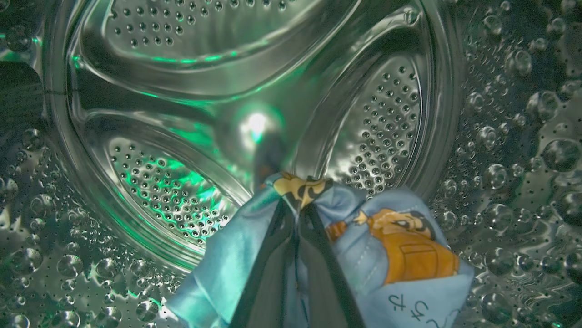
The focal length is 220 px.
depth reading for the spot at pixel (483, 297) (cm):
20.4
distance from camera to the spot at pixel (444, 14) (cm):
23.5
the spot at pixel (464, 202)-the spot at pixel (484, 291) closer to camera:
spot at pixel (484, 291)
